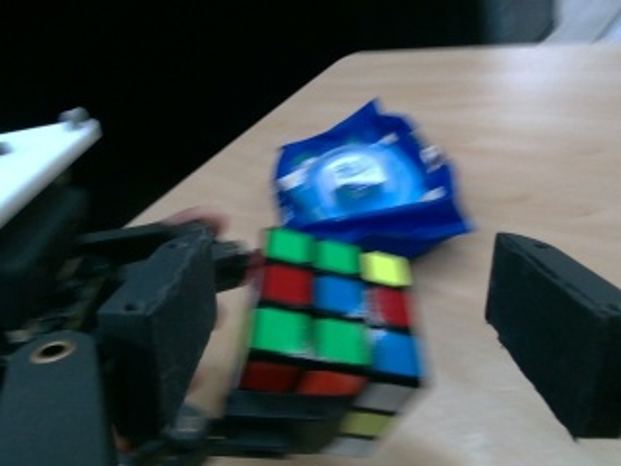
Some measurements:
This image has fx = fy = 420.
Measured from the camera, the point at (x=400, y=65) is 555 mm away.
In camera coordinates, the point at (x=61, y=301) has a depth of 144 mm.
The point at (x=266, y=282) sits 140 mm from the camera.
